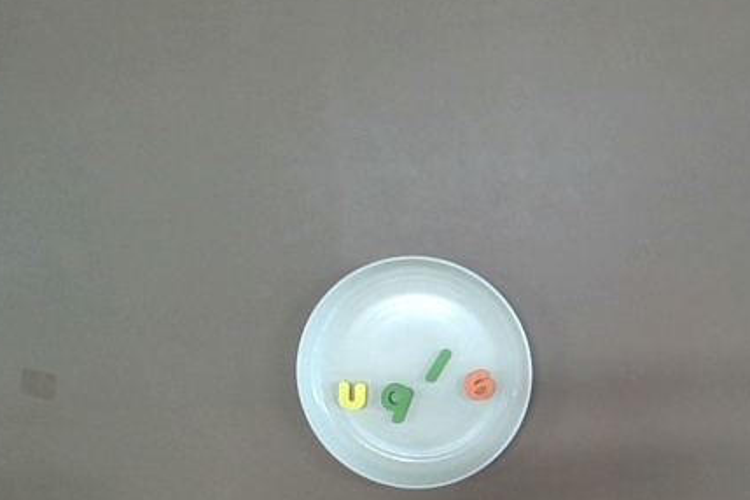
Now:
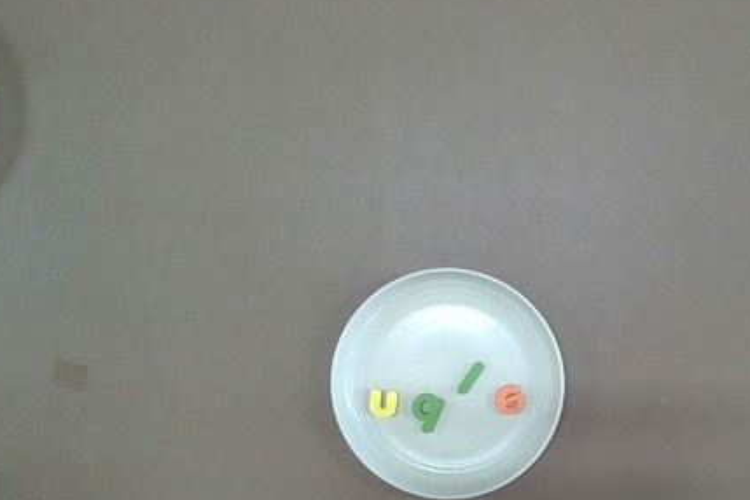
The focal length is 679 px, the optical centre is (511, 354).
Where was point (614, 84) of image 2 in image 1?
[567, 58]
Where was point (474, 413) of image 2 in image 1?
[444, 401]
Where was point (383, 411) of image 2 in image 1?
[352, 404]
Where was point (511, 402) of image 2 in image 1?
[480, 388]
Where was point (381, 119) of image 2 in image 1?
[332, 108]
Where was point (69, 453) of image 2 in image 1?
[42, 461]
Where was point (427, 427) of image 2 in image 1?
[397, 417]
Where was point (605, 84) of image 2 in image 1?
[558, 59]
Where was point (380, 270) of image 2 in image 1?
[340, 261]
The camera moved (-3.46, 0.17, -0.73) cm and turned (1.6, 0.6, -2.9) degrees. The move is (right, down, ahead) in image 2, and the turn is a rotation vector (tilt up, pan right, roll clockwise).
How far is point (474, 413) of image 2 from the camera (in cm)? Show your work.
Match in image 1: (444, 401)
Lens distortion: small
Without the rotation = (444, 401) rotated by (-1.6, -0.6, 2.9) degrees = (434, 417)
Parallax in x = 434 - 474 = -40 px
Pixels from centre = 434 - 511 = -77 px
Depth = (focal length · move right - pixels from centre · move ahead) / parallax = (679 · (-3.46) - (-77) · (-0.73)) / (-40) = (-2349.34 - 56.21) / (-40) = -2405.55 / (-40) = 60.1 cm
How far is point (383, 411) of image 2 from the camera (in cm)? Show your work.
Match in image 1: (352, 404)
Lens distortion: small
Without the rotation = (352, 404) rotated by (-1.6, -0.6, 2.9) degrees = (341, 415)
Parallax in x = 341 - 383 = -42 px
Pixels from centre = 341 - 511 = -170 px
Depth = (focal length · move right - pixels from centre · move ahead) / parallax = (679 · (-3.46) - (-170) · (-0.73)) / (-42) = (-2349.34 - 124.1) / (-42) = -2473.44 / (-42) = 58.9 cm
